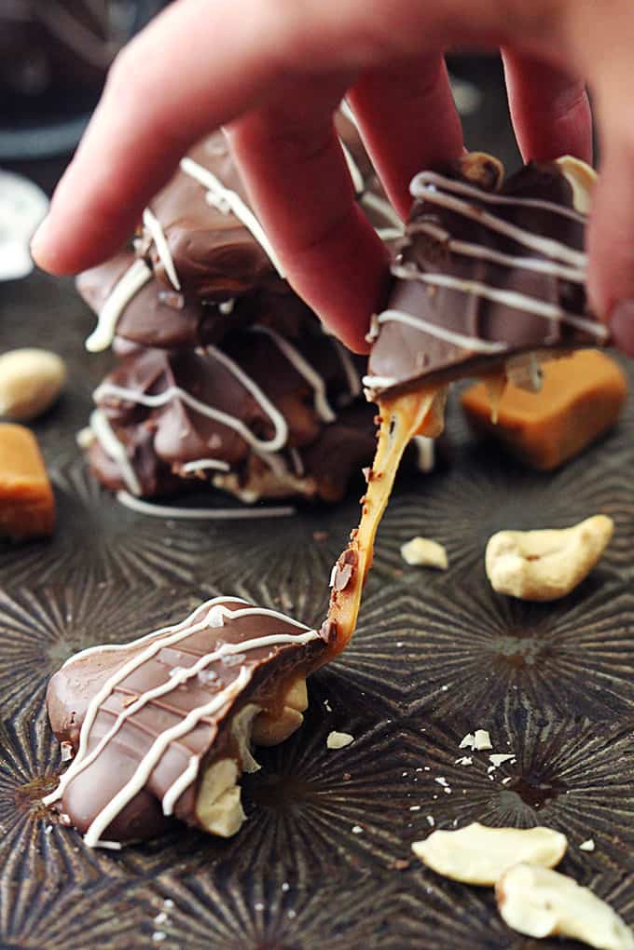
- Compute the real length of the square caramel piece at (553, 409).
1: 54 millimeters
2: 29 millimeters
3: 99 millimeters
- 2
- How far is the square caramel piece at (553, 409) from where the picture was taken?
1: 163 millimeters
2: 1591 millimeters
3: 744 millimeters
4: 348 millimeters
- 4
